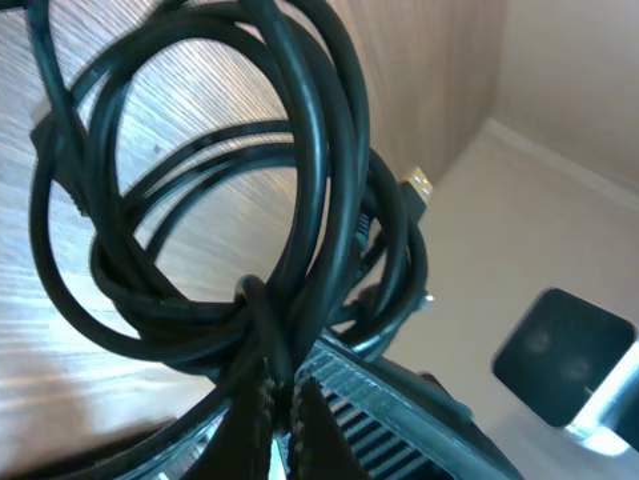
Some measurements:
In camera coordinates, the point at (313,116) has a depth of 3.3 inches.
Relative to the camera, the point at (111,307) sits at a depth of 13.1 inches.
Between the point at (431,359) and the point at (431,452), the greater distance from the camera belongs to the point at (431,359).
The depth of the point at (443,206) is 36.0 inches.
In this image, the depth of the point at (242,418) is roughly 2.7 inches.
